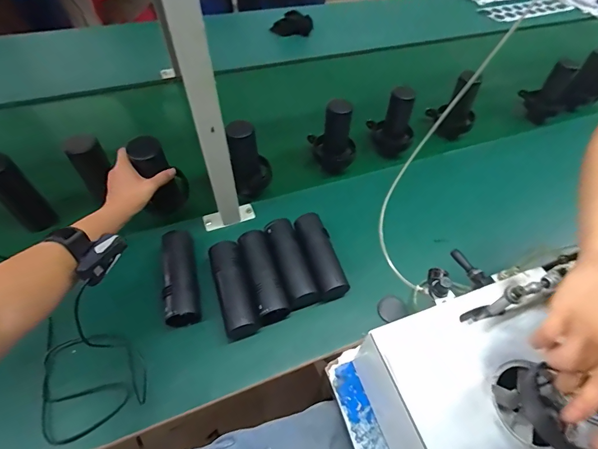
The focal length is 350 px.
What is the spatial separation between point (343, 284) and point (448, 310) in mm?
182

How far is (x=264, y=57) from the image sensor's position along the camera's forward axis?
4.109 feet

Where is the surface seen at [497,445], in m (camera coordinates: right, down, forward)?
(0.228, 0.252, 0.386)

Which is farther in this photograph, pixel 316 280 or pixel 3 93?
pixel 3 93

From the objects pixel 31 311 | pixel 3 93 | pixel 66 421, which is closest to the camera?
pixel 31 311

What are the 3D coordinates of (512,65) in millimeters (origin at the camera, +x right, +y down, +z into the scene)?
(997, -742, 1568)

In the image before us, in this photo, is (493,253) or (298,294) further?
(493,253)

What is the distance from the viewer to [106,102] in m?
1.049

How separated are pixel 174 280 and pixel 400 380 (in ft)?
1.281

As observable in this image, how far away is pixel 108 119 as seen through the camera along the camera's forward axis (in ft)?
3.608

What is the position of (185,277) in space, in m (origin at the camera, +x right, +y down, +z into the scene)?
(-0.194, 0.091, 0.616)

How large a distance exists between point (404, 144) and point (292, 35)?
0.669 meters

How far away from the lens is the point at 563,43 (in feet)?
5.019

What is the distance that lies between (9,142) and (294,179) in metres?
0.877

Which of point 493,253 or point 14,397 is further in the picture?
point 493,253

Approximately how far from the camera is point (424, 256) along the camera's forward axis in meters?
0.833

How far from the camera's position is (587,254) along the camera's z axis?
38.5 centimetres

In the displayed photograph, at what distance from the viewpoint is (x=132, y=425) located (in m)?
0.554

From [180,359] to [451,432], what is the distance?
42.1 centimetres

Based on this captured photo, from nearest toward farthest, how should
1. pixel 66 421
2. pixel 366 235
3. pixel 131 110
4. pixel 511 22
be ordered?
pixel 66 421 < pixel 366 235 < pixel 131 110 < pixel 511 22

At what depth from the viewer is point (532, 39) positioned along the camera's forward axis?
1.499 metres

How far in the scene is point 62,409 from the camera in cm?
53.1

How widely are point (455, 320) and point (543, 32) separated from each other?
65.36 inches
